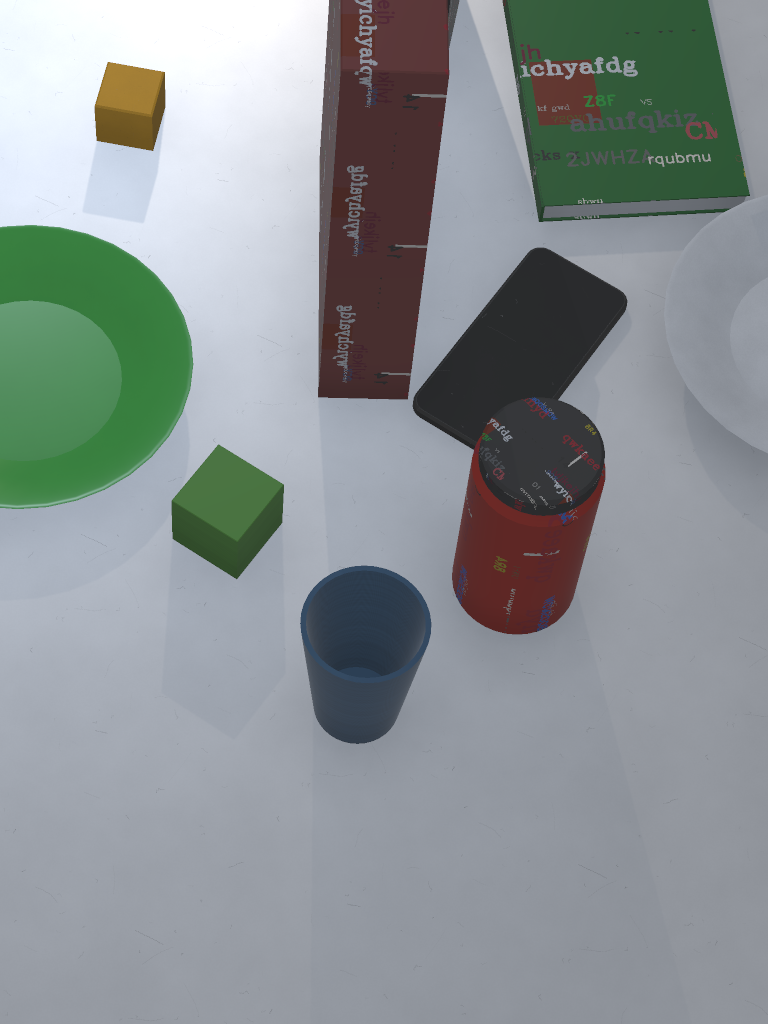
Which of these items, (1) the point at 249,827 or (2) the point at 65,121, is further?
(2) the point at 65,121

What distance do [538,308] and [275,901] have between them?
407mm

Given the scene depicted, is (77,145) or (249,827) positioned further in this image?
(77,145)

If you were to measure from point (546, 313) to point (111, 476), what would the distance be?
0.29 meters

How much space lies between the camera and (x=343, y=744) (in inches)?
54.49

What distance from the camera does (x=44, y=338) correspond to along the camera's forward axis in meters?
1.50

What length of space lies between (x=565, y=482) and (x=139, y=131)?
1.372 ft

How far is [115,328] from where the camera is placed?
149.9cm

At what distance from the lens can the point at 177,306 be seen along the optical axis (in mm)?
1490

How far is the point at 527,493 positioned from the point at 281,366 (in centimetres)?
25.9

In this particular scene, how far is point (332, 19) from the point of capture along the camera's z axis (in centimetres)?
137.7

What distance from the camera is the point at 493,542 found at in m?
1.34

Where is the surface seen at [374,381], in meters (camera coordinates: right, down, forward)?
(-0.006, -0.076, 1.476)

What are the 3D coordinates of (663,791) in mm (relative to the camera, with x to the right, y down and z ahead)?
(153, 153, 1382)

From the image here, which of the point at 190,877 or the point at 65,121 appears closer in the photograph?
the point at 190,877

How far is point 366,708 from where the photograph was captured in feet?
4.36

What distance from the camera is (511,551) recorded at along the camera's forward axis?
133.5 centimetres
